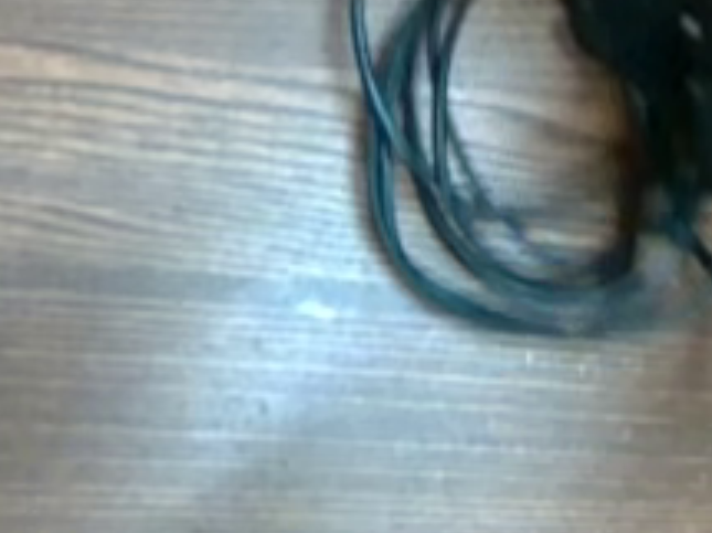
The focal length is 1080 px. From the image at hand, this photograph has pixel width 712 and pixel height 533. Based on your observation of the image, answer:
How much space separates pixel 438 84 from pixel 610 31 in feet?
0.21

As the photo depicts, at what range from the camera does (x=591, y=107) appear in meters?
0.39

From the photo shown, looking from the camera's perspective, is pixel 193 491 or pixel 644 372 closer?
pixel 193 491

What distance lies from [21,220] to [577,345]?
7.50 inches

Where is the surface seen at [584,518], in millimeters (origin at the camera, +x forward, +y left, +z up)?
(377, -81, -88)

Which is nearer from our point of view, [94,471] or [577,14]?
[94,471]

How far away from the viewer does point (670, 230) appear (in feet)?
1.28

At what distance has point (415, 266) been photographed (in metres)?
0.38

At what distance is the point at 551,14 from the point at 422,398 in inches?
5.85

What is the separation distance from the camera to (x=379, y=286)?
1.221 ft

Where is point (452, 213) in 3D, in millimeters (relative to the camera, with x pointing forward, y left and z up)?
(378, -35, 19)

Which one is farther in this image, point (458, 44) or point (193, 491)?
point (458, 44)

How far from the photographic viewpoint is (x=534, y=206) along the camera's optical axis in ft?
1.26

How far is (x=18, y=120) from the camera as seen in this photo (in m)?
0.36

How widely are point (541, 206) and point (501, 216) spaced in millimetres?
16

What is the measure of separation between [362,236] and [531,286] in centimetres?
6.3

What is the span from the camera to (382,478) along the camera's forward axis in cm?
36.7

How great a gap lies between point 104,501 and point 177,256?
0.08 meters

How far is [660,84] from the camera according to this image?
356 mm

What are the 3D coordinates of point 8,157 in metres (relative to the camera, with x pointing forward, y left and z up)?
(0.357, 0.108, 0.036)

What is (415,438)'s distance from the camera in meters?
0.37
